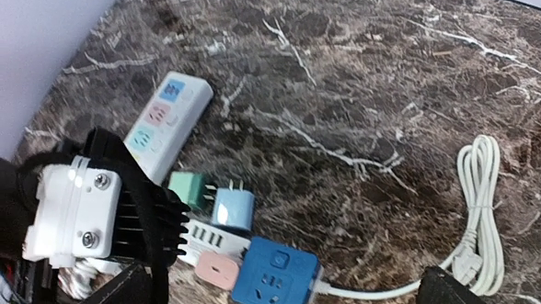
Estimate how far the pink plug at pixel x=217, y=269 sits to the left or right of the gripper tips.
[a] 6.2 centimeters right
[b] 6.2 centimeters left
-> b
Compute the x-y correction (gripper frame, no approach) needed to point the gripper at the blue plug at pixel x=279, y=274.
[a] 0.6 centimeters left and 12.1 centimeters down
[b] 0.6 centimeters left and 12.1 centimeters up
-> a
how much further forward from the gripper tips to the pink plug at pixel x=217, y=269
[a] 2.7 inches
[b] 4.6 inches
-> b
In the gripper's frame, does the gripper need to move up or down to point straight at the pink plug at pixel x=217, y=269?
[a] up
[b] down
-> b
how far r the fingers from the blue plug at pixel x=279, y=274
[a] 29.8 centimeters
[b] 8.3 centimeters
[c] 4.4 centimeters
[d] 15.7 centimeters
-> d
